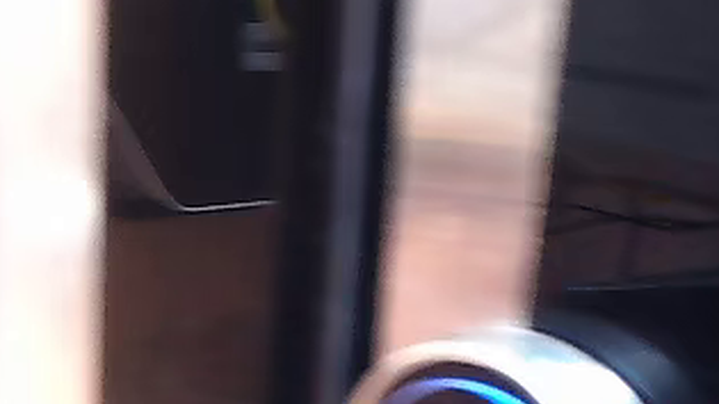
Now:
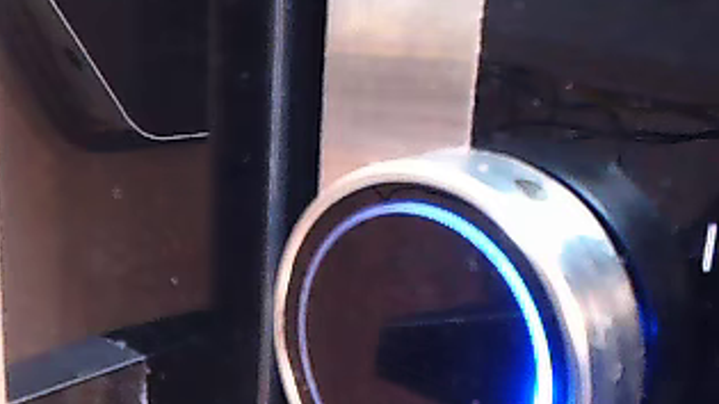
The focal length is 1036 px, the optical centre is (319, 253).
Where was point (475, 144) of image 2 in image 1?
[530, 326]
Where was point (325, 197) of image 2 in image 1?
[391, 364]
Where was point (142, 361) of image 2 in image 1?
out of view
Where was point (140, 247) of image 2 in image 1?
[211, 378]
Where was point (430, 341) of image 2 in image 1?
out of view
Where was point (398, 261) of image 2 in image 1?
out of view
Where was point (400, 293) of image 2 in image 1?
out of view
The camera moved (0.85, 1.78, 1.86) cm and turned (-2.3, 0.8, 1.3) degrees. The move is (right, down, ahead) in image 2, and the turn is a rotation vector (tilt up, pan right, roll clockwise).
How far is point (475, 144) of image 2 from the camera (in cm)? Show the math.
Same point in image 1: (530, 326)
Lens distortion: small
Corrected for the turn = (530, 326) rotated by (2.3, -0.8, -1.3) degrees = (516, 280)
Disparity in y = 280 - 144 = 136 px
Pixels from centre = 280 - 253 = 27 px
Depth = (focal length * move down - pixels from centre * move ahead) / disparity = (1036 * 1.78 - 27 * 1.86) / 136 = (1844.08 - 50.22) / 136 = 1793.86 / 136 = 13.2 cm
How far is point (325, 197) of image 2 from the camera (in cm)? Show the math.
Same point in image 1: (391, 364)
Lens distortion: small
Corrected for the turn = (391, 364) rotated by (2.3, -0.8, -1.3) degrees = (378, 321)
Disparity in y = 321 - 197 = 124 px
Pixels from centre = 321 - 253 = 68 px
Depth = (focal length * move down - pixels from centre * move ahead) / disparity = (1036 * 1.78 - 68 * 1.86) / 124 = (1844.08 - 126.48) / 124 = 1717.6 / 124 = 13.9 cm
